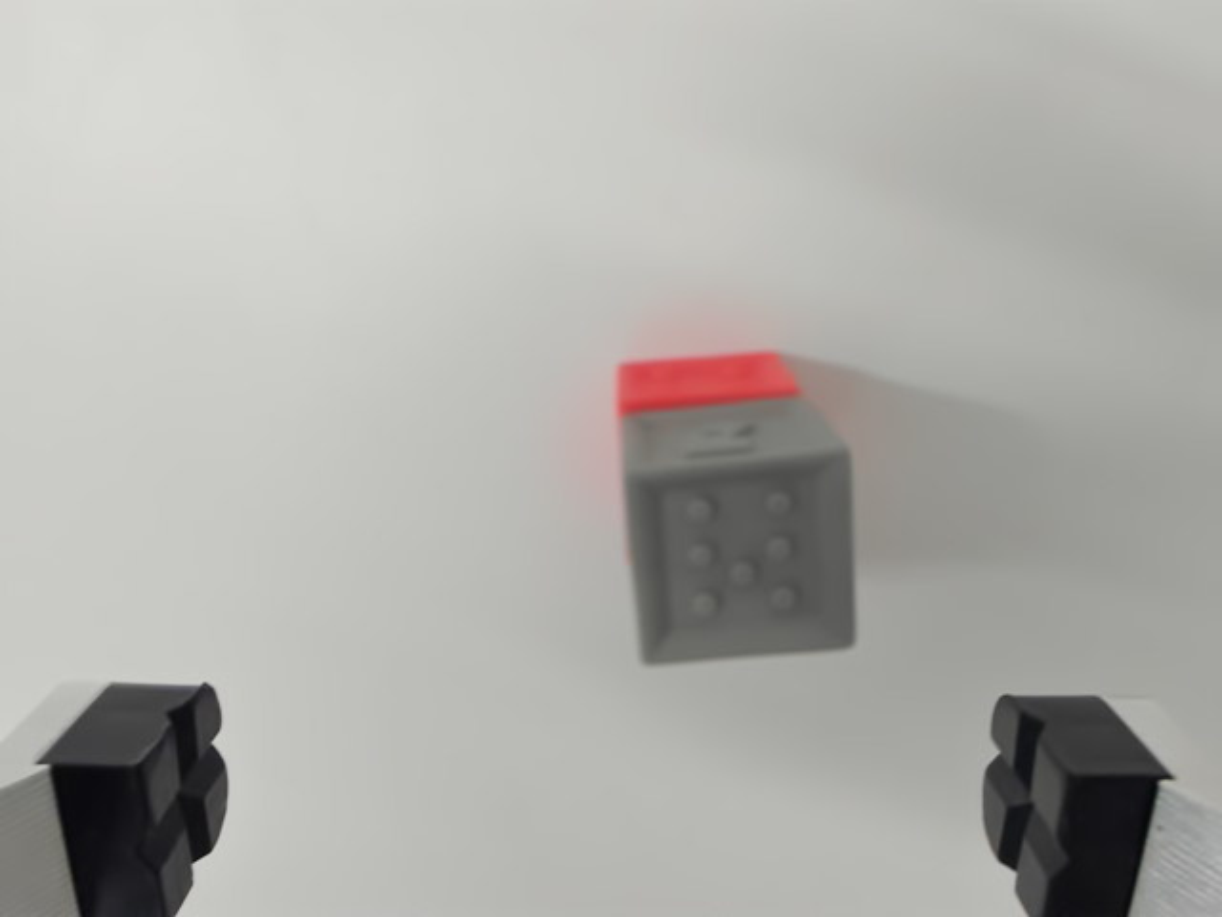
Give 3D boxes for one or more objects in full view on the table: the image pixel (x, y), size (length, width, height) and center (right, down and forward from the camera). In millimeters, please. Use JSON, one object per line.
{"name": "red block", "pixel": [661, 384], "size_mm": [53, 8, 51], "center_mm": [30, -26, 307]}

